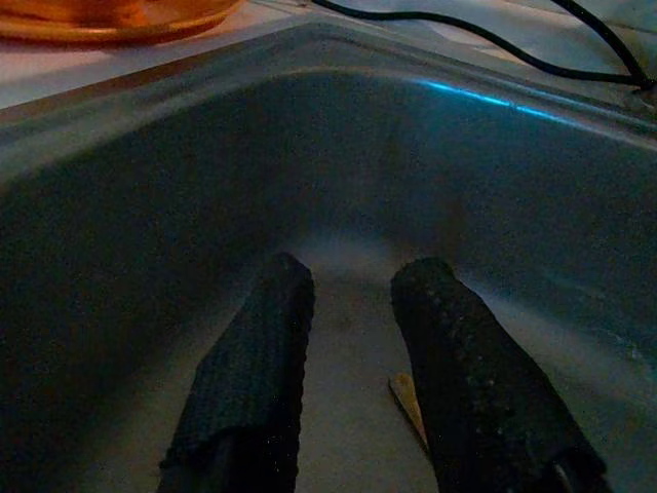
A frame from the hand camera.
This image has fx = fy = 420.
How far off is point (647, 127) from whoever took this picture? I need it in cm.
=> 24.5 cm
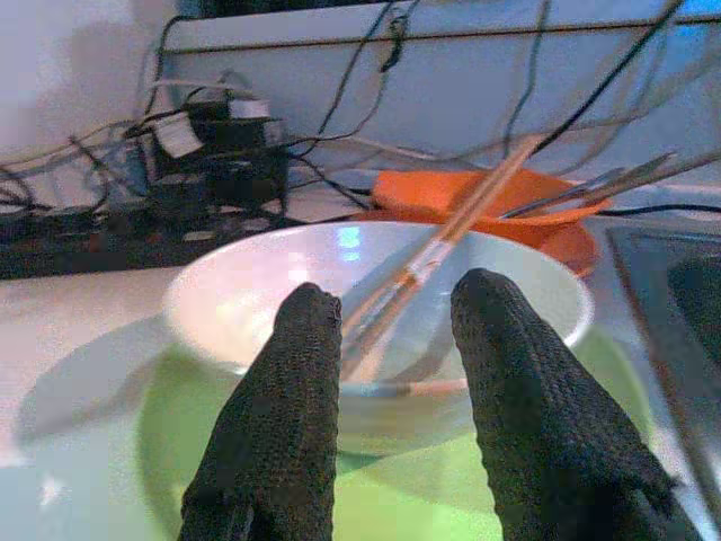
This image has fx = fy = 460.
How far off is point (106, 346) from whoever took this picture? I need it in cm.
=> 27.4 cm
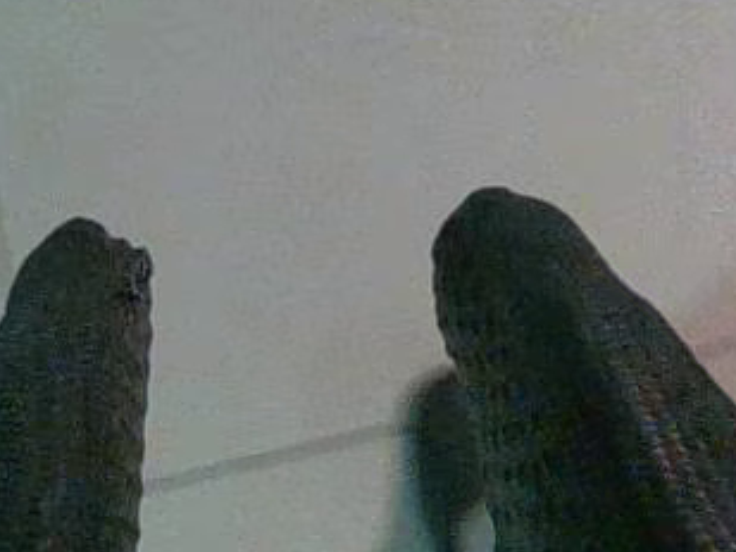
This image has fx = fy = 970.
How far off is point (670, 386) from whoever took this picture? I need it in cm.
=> 7.2 cm
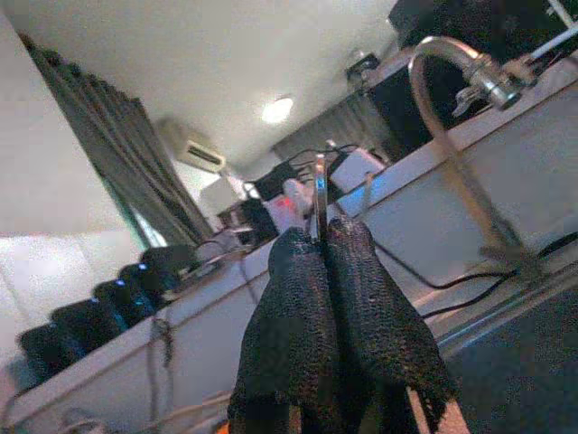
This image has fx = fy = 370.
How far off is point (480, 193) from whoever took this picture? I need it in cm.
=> 48.2 cm
